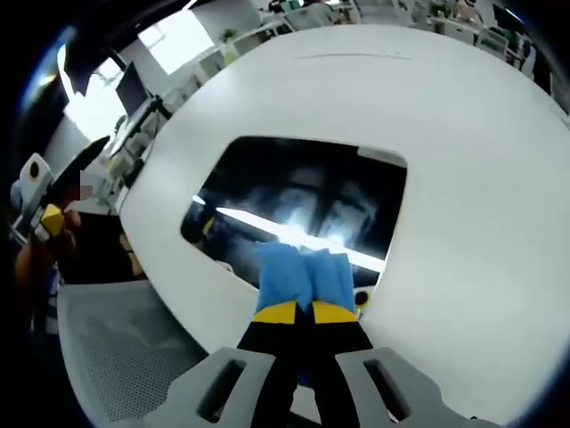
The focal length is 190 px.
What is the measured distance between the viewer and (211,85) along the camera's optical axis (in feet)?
1.69

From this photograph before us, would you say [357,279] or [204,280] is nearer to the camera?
[357,279]

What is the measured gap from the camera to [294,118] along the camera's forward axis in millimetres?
228

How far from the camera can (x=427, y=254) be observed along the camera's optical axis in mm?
113

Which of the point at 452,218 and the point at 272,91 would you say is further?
the point at 272,91

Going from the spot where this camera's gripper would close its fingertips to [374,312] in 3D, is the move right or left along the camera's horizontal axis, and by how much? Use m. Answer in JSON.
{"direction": "right", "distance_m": 0.044}

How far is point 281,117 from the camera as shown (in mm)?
239

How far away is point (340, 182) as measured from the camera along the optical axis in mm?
158

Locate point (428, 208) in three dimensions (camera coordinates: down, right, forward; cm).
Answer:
(-0.8, 11.0, 12.6)

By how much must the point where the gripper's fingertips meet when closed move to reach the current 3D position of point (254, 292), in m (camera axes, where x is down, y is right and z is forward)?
(0.006, -0.045, 0.017)

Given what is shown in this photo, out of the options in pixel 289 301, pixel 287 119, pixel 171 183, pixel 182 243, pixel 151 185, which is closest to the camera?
pixel 289 301

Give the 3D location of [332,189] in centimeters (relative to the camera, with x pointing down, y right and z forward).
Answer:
(-2.4, 3.2, 15.7)

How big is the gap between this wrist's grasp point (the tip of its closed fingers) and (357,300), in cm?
3.4

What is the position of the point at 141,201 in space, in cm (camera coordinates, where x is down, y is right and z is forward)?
(-3.7, -33.9, 31.0)

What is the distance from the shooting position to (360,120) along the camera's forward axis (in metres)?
0.19

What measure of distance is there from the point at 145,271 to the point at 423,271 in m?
0.34

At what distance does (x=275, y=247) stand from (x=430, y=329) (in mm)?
129

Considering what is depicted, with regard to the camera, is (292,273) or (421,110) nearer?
(292,273)

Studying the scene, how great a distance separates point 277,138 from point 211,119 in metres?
0.22

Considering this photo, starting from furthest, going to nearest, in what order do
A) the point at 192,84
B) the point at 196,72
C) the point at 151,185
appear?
1. the point at 192,84
2. the point at 196,72
3. the point at 151,185

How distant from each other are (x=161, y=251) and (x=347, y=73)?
41.5 centimetres

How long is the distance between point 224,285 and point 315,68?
1.353ft

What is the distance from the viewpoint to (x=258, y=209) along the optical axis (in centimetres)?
17.5

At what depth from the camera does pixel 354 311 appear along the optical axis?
0.11m

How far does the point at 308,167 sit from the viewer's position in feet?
0.58

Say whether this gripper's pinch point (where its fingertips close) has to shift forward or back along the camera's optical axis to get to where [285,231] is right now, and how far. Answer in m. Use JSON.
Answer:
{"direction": "forward", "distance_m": 0.028}

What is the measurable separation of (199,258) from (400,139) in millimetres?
247
